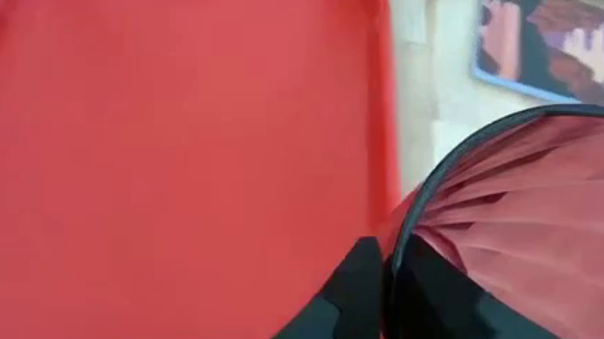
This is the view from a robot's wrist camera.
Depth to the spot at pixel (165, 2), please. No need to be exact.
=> About 42cm.
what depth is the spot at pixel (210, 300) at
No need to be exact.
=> Somewhere near 31cm.
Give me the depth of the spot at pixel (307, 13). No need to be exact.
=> Somewhere near 43cm.
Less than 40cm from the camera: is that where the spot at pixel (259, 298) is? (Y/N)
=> Y
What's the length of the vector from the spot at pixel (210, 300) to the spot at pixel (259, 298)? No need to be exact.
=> About 3cm apart.
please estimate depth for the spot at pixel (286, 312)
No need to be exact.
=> That's 31cm.
